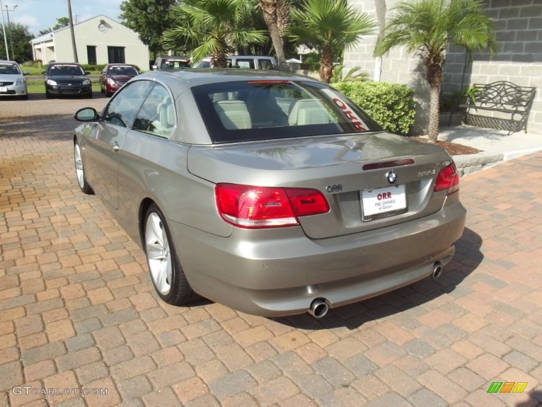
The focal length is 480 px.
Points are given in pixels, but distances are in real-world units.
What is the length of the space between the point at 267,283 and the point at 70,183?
5046 mm

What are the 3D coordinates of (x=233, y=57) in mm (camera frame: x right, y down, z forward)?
(-1307, -5038, 16438)

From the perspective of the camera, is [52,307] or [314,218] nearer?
[314,218]

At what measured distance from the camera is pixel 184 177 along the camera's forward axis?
299cm

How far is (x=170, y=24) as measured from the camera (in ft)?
141

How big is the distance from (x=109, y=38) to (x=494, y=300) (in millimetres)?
55519

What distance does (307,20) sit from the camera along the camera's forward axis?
8680 mm

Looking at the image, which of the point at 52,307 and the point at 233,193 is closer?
the point at 233,193

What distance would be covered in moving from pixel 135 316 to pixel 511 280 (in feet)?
9.83

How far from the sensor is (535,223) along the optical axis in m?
5.21

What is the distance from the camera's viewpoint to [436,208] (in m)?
3.20

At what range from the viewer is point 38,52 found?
66.8 metres

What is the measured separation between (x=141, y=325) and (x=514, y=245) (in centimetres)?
357

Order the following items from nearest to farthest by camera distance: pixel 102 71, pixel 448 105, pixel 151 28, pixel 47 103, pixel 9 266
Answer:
pixel 9 266 → pixel 448 105 → pixel 47 103 → pixel 102 71 → pixel 151 28

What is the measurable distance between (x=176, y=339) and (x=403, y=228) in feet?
5.28

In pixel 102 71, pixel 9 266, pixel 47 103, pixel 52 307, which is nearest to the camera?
pixel 52 307

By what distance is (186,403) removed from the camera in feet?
8.25

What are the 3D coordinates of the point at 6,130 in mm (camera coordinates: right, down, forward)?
(-6469, -1781, 11641)

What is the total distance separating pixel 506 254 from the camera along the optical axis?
14.6 feet

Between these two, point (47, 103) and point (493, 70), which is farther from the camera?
point (47, 103)

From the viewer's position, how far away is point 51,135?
10.9 metres

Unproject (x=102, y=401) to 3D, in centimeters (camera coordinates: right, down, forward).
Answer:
(-89, 105, 251)

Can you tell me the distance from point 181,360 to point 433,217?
1853 millimetres
